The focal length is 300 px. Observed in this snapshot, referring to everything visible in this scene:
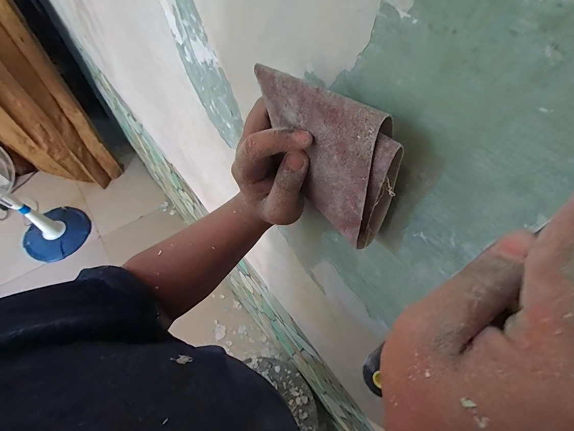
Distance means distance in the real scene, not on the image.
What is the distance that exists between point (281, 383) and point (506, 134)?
1446mm

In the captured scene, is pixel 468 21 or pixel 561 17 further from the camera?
pixel 468 21

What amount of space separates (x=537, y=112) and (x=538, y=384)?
10.6cm

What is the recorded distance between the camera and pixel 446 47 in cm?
14.3

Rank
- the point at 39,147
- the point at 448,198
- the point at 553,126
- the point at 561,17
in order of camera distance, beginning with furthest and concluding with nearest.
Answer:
the point at 39,147
the point at 448,198
the point at 553,126
the point at 561,17

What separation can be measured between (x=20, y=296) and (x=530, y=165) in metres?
0.36

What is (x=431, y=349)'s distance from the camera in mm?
124

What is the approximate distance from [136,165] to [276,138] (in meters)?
2.42

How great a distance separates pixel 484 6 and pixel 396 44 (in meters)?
0.04

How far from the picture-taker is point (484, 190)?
0.554ft

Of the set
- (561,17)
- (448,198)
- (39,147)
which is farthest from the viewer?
(39,147)

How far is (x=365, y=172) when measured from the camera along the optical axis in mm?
183

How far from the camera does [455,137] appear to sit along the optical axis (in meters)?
0.17

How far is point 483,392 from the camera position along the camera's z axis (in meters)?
0.11

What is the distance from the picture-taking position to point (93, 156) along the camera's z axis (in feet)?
6.97

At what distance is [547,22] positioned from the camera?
0.359ft

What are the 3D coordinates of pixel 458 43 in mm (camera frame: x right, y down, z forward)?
(78, -78, 138)

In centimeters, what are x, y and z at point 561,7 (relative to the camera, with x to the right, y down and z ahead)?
(9.5, -7.2, 10.5)

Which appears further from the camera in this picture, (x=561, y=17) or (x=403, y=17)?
(x=403, y=17)

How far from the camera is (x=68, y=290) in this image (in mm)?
263

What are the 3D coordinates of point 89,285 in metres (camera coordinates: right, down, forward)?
(-0.178, 0.063, 0.273)

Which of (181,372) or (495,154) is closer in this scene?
(495,154)

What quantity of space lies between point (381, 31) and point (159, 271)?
340 mm
